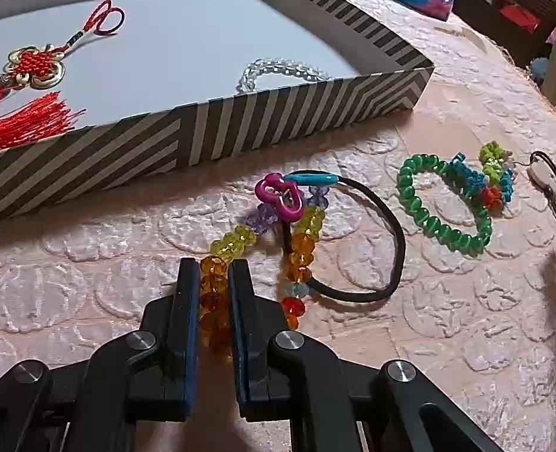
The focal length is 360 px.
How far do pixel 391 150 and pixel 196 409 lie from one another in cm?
17.0

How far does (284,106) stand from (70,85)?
122mm

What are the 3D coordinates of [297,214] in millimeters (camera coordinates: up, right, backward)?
(5, 8, -148)

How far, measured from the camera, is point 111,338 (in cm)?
10.8

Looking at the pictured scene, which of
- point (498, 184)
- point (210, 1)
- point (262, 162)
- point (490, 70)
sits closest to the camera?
point (262, 162)

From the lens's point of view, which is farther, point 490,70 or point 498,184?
point 490,70

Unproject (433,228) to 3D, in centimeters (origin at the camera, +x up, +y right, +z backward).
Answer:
(-0.3, 8.0, -17.5)

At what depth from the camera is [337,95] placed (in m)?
0.173

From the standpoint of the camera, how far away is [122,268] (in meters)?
0.123

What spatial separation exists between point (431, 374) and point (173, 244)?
116 mm

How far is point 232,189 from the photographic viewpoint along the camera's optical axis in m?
0.158

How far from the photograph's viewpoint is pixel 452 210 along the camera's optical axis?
18.9 cm

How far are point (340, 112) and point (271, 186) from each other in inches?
2.70

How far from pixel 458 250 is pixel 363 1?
0.354m

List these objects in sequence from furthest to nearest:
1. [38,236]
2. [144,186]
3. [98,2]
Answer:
[98,2] → [144,186] → [38,236]

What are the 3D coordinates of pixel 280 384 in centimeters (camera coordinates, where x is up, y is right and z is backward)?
(-3.5, 0.2, -7.5)

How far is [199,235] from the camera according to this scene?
0.459ft

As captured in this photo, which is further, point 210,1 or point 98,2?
point 210,1

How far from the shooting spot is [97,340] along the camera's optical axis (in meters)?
0.105

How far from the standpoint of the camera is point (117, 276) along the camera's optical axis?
0.120 m

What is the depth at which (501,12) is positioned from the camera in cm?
74.7

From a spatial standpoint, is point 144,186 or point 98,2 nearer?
point 144,186

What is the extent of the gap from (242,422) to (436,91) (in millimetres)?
284
